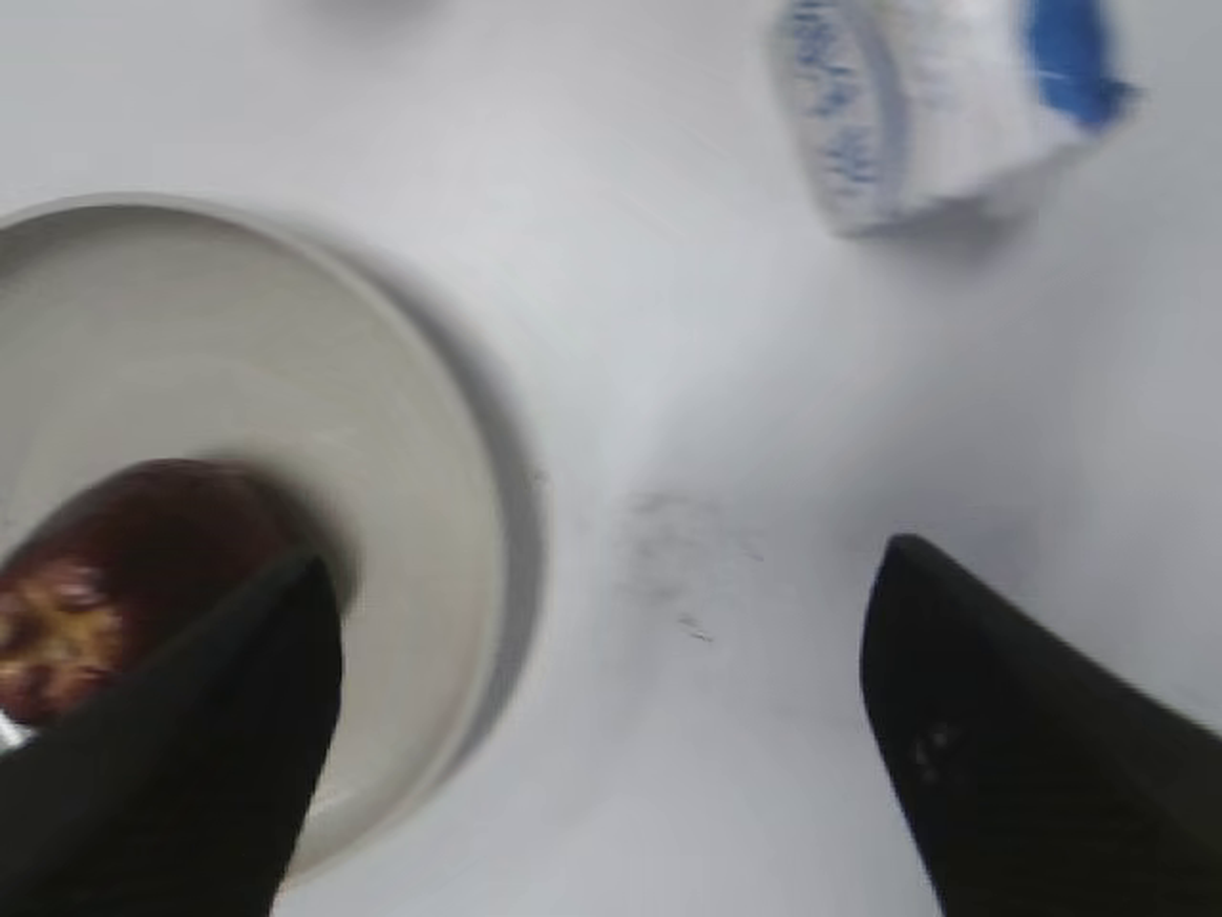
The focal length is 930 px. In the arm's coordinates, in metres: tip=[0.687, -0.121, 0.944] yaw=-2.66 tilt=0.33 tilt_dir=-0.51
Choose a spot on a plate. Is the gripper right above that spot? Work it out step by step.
Plate: at (382, 480)
Going straight down, the gripper lands at: (692, 437)
Error right in the picture ≈ -0.088 m
Error up in the picture ≈ -0.013 m
Picture right, in the arm's axes = (cos(yaw), sin(yaw)) = (cos(-2.66), sin(-2.66)) = (-0.886, -0.463)
Picture up, in the arm's axes = (-sin(yaw), cos(yaw)) = (0.463, -0.886)
Move = error right · picture right + error up · picture up = -0.088 · (-0.886, -0.463) + (-0.013) · (0.463, -0.886) = (0.072, 0.052) m
New position = tip + move = (0.687, -0.121) + (0.072, 0.052) = (0.759, -0.069) m
Distance to move = √(0.072² + 0.052²) = 0.089 m
Lined up (within 0.02 m)? 0.089 ≥ 0.02, so no
